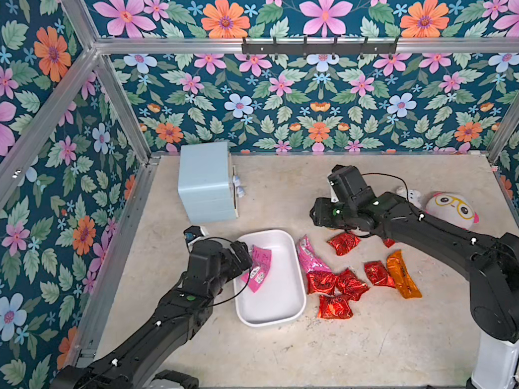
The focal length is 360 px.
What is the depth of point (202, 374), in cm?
81.6
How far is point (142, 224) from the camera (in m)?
1.053
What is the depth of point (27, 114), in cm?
75.5
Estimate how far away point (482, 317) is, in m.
0.524
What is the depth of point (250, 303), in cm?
90.3
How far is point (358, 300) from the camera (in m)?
0.886
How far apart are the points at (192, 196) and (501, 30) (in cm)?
90.8
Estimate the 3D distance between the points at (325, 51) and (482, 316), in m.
0.725
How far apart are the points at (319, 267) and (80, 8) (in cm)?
86.0
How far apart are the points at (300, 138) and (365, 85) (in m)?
0.278
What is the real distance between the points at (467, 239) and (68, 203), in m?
0.895
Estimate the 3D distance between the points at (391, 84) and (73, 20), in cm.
84.4
